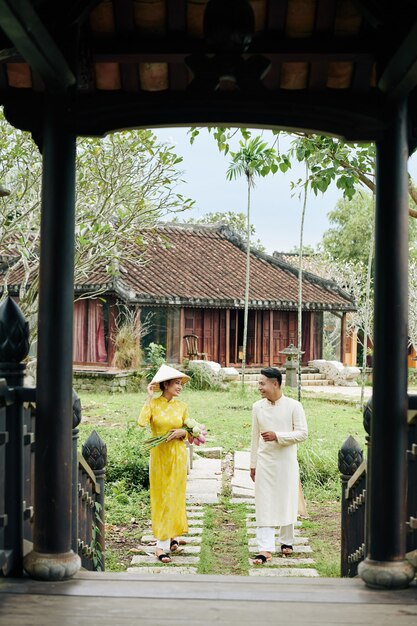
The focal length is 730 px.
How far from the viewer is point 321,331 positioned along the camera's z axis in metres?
26.0

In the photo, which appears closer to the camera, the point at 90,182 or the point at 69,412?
the point at 69,412

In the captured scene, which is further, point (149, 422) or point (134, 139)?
point (134, 139)

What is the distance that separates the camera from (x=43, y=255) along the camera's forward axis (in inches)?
135

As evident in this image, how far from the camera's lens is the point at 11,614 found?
9.38ft

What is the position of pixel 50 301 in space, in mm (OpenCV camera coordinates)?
(-736, -54, 3393)

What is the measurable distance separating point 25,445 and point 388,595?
5.74ft

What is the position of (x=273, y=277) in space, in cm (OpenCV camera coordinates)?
(233, -127, 2605)

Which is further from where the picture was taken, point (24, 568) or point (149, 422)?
point (149, 422)

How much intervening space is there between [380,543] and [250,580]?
616 millimetres

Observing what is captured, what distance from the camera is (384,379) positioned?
333 centimetres

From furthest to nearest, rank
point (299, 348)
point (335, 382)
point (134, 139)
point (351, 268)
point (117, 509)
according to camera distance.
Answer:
point (351, 268)
point (335, 382)
point (299, 348)
point (134, 139)
point (117, 509)

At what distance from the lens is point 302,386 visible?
22688 millimetres

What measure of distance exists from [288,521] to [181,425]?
45.9 inches

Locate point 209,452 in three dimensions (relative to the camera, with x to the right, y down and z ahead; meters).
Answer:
(0.01, 2.05, 10.69)

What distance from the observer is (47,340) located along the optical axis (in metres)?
3.39

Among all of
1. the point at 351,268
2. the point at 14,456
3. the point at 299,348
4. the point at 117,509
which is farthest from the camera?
the point at 351,268

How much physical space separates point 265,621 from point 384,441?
96 centimetres

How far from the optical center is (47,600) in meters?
3.03

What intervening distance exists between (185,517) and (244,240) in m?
22.6

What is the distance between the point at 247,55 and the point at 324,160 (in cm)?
329

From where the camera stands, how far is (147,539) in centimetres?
694

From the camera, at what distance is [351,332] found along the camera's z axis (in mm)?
31891
